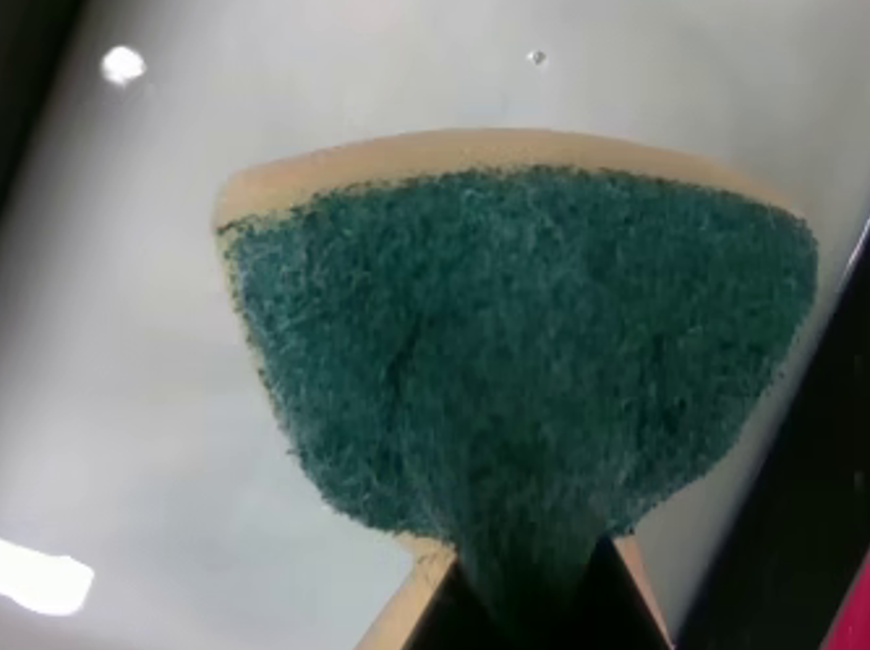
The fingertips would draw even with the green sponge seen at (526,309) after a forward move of 0.9 cm.
